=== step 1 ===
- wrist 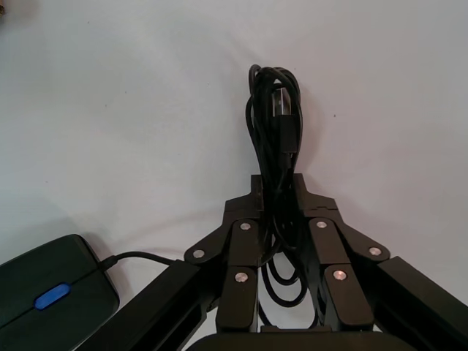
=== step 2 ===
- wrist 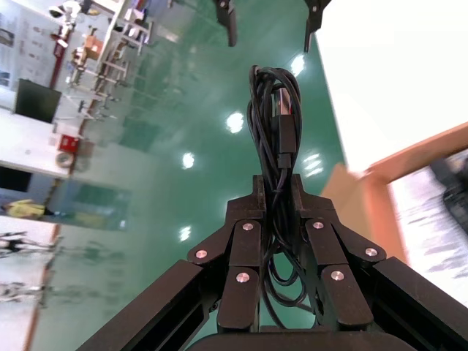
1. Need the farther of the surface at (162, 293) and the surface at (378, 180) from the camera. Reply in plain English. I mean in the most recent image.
That's the surface at (378, 180).
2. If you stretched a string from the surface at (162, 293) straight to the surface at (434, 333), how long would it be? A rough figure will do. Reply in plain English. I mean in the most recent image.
approx 3 in
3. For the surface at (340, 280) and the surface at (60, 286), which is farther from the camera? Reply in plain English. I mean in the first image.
I'd go with the surface at (60, 286).
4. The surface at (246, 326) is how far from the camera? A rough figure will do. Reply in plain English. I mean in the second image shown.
Somewhere near 3 in.
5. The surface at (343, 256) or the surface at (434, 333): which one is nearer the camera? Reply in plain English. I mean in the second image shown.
Closer: the surface at (434, 333)
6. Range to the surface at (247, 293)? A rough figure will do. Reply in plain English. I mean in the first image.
3 in or so.
